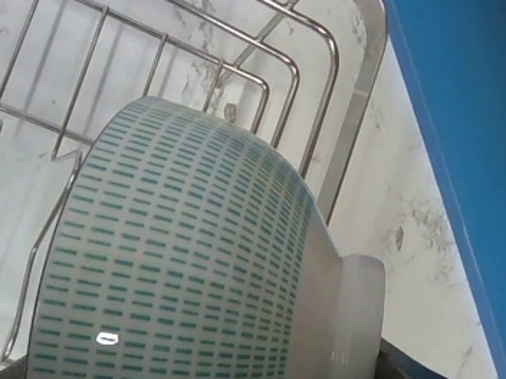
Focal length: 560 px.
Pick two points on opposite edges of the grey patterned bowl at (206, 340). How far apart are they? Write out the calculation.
Real size ≈ 6.6 cm
Edges: (36, 307), (373, 371)
Size in pixels = √((373 − 36)² + (371 − 307)²) = 343 px
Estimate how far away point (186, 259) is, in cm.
9.8
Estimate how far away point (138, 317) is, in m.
0.093
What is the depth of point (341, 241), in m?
0.334
